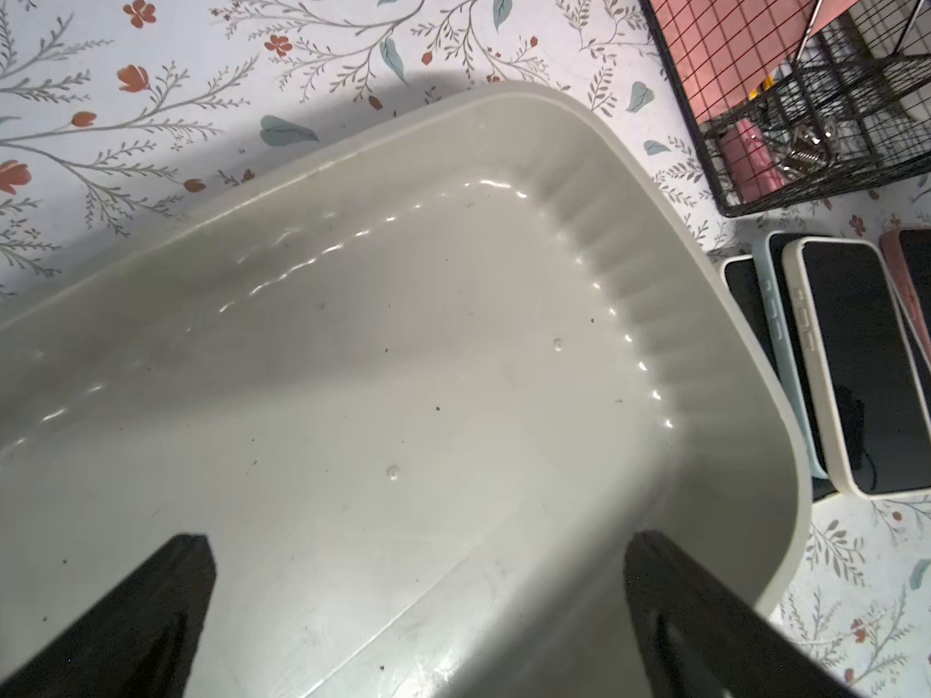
How far must the arm move sideways so the gripper is aligned with the phone at (872, 416)?
Laterally, the phone at (872, 416) lies away from the gripper tips by 28.1 cm right.

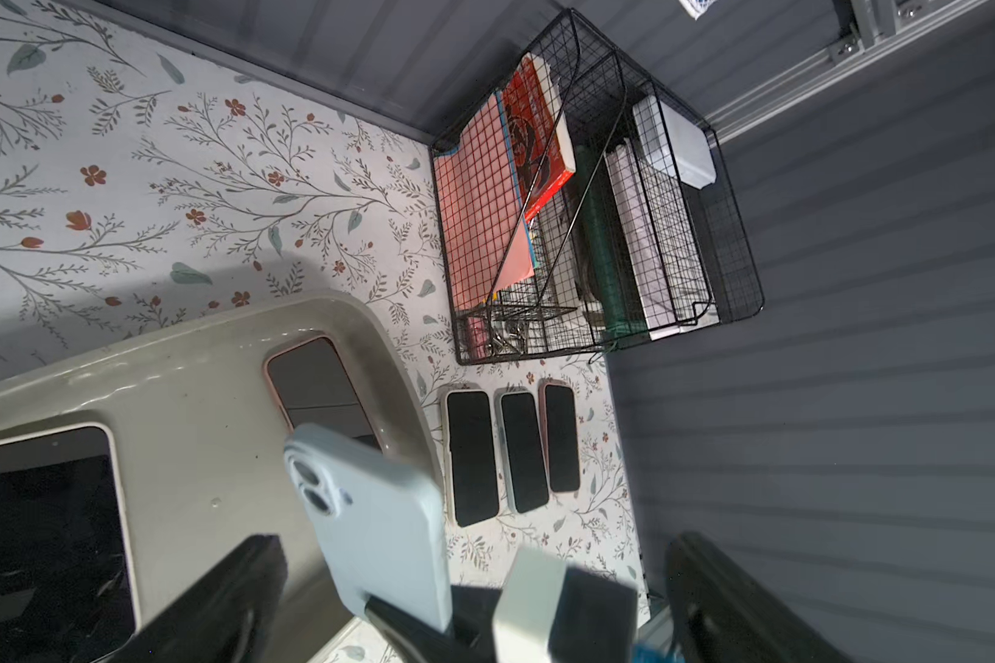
How far must the arm move sideways so the gripper is aligned with the phone at (369, 498)?
Laterally, the phone at (369, 498) lies away from the gripper tips by 3.8 cm left.

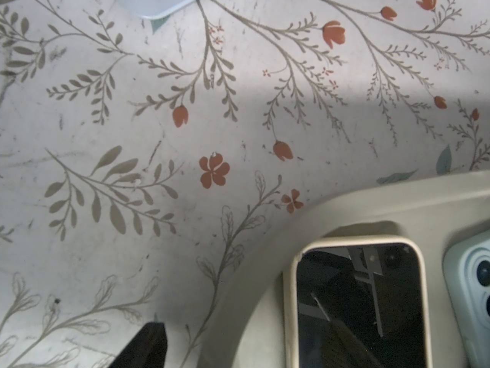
How far must the arm move sideways so the gripper is aligned with the phone at (353, 281)?
Laterally, the phone at (353, 281) lies away from the gripper tips by 5.6 cm right.

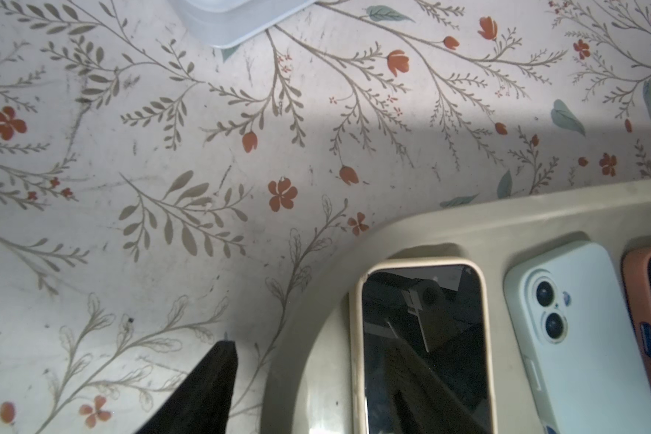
How far must the arm move sideways so the gripper is aligned with the phone at (584, 367)?
Laterally, the phone at (584, 367) lies away from the gripper tips by 17.1 cm right.

